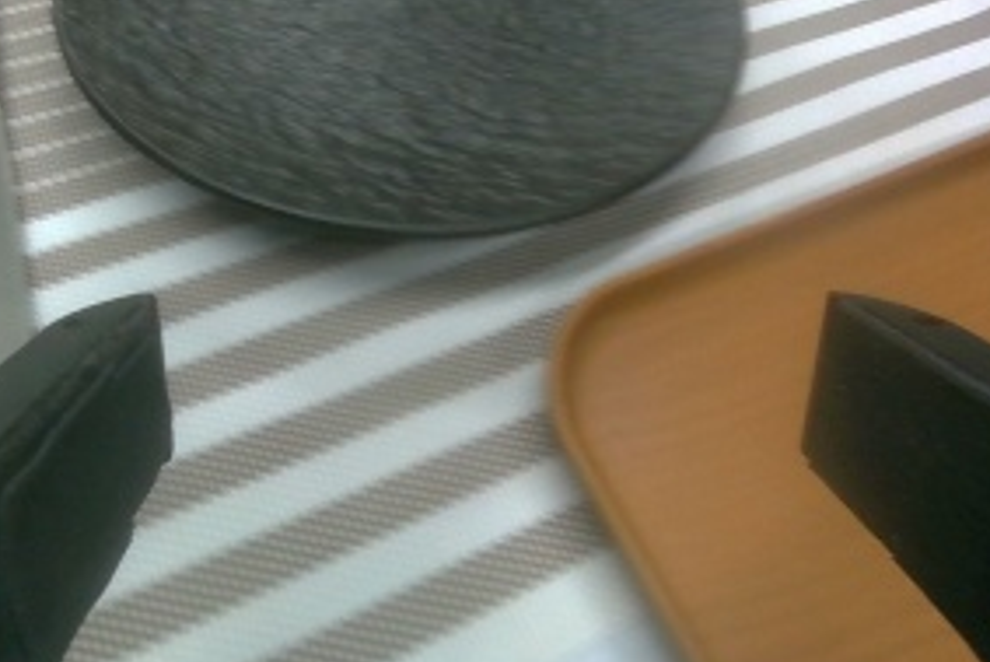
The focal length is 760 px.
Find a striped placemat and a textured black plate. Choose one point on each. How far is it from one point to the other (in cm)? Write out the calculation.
Striped placemat: pixel (372, 558), depth ~ 15.7 cm
Textured black plate: pixel (411, 43), depth ~ 23.5 cm
Offset in the image plane ~ 13.1 cm
Depth offset = 23.5 - 15.7 = 7.8 cm
Distance = sqrt(offset in the image plane**2 + depth offset**2) = sqrt(13.1**2 + 7.8**2) = 15.2 cm
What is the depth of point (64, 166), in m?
0.210
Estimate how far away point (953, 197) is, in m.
0.222
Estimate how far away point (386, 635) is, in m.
0.150
